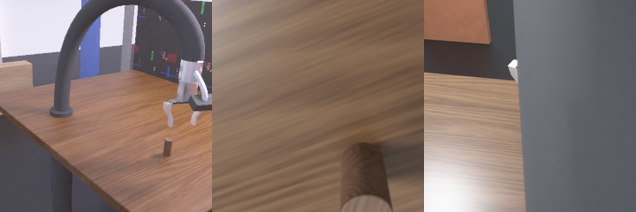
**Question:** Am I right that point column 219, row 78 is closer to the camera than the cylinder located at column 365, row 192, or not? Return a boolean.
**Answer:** false

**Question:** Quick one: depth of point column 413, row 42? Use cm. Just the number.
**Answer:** 20.2

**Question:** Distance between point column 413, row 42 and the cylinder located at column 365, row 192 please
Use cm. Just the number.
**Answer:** 7.9

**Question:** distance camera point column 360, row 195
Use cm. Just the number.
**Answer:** 17.3

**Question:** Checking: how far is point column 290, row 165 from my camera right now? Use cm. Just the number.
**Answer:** 23.0

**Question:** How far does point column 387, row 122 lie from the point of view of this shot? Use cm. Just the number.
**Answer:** 21.8

